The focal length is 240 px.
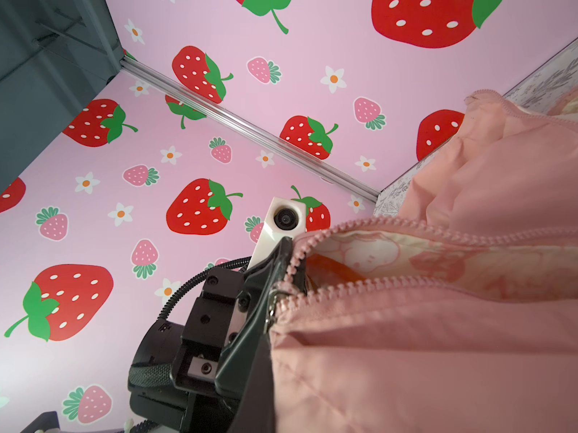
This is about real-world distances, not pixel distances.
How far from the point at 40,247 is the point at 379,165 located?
0.929 metres

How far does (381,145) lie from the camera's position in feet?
2.208

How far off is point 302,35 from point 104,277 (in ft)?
2.341

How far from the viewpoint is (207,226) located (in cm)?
69.1

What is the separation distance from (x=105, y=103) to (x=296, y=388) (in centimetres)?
97.0

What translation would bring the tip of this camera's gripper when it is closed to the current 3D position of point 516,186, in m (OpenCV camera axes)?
(0.230, -0.077, 0.156)

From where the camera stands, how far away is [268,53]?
1.913 ft

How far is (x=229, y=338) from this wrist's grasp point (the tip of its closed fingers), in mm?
52

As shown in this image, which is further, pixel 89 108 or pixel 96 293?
pixel 89 108

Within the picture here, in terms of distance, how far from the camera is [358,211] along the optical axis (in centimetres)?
82.2

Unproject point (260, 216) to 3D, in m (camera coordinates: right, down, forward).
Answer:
(-0.089, -0.001, 0.739)

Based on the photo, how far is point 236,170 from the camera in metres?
0.769

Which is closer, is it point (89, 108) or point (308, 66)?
point (308, 66)

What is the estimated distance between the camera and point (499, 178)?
270 millimetres

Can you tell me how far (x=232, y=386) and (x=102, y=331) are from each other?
2.052ft

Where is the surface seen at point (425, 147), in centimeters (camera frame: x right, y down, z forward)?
(33.9, -16.1, 62.1)

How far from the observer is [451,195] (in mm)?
329

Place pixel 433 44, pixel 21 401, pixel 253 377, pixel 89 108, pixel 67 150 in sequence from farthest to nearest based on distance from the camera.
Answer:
pixel 89 108, pixel 67 150, pixel 21 401, pixel 433 44, pixel 253 377

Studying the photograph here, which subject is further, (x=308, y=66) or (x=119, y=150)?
(x=119, y=150)

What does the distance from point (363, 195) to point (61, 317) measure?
0.882 metres

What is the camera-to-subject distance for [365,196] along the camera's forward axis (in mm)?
829

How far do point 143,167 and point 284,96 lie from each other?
45.9 cm

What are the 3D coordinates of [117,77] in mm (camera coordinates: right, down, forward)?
(-576, -438, 778)

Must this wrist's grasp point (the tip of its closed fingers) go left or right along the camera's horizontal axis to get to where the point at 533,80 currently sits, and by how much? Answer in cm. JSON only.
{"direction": "right", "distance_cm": 37.7}

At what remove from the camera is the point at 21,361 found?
0.506 metres

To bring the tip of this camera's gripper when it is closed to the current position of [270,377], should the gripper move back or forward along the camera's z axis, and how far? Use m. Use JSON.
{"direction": "back", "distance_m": 0.023}

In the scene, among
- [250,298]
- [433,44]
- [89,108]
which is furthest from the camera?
[89,108]
